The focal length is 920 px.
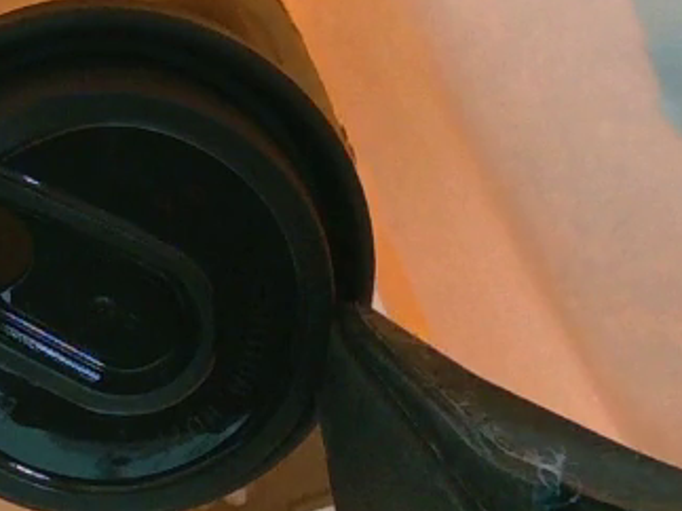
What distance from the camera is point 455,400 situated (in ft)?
0.34

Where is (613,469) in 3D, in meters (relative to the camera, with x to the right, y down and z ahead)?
(0.023, 0.018, 0.088)

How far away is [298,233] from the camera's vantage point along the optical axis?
0.13 metres

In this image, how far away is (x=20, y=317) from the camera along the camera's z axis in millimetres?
129

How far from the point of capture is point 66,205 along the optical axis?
12.3cm

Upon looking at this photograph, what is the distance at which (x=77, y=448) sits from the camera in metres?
0.14

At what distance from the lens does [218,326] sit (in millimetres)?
136

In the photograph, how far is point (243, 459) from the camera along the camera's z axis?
143 mm

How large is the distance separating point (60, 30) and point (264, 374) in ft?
0.20

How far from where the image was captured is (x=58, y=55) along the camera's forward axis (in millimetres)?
128

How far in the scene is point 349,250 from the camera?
5.64 inches

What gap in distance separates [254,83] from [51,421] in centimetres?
5.9

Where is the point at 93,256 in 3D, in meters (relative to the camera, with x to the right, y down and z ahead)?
(-0.036, 0.000, 0.129)

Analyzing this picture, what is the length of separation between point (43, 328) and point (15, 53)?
0.134ft

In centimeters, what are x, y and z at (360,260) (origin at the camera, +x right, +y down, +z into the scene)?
(0.2, 0.1, 14.4)
